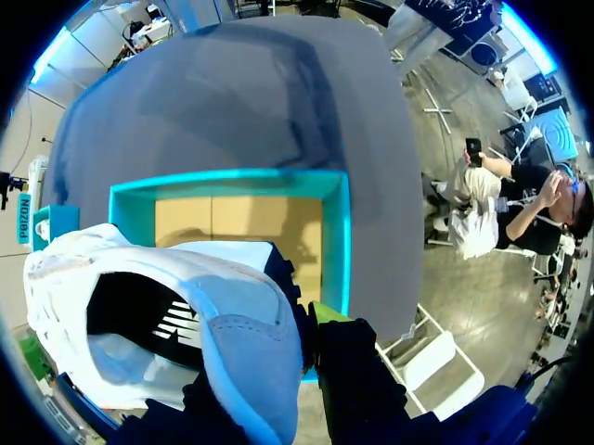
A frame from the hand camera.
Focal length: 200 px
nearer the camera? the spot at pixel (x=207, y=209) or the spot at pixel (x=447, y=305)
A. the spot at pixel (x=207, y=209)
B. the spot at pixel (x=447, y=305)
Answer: A
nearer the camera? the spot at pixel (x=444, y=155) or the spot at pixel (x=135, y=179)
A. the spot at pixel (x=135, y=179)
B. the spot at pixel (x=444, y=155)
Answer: A
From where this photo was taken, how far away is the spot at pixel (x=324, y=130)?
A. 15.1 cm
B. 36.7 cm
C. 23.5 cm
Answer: B
